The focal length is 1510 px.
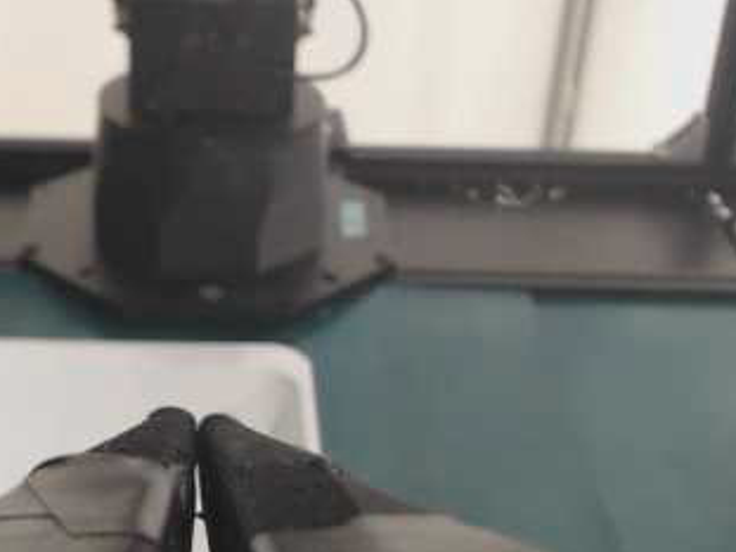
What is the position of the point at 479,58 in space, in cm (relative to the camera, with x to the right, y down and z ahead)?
(9.2, -18.0, 126.1)

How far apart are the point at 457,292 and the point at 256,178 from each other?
13.0 centimetres

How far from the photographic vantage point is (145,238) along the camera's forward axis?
2.308ft

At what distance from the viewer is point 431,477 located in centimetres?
61.6

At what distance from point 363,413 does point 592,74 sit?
2.256 ft

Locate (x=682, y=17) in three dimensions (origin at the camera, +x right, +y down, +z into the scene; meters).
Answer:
(0.258, -0.212, 1.265)

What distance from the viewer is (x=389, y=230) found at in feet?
2.61

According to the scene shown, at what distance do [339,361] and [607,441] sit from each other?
12.7 cm

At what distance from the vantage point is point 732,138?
871 millimetres

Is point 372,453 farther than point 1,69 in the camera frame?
No

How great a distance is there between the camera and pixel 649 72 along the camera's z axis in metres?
1.28

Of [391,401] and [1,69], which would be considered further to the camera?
[1,69]

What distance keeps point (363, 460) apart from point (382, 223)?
0.617ft

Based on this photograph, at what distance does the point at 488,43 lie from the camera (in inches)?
49.49

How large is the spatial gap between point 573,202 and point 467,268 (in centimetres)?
11.1

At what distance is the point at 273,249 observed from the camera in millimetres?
714

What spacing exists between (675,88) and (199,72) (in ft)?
2.30

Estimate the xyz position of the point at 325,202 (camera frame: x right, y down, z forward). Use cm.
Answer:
(-2.2, -3.8, 78.1)

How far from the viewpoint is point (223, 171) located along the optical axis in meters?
0.69

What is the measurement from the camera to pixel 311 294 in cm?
70.5
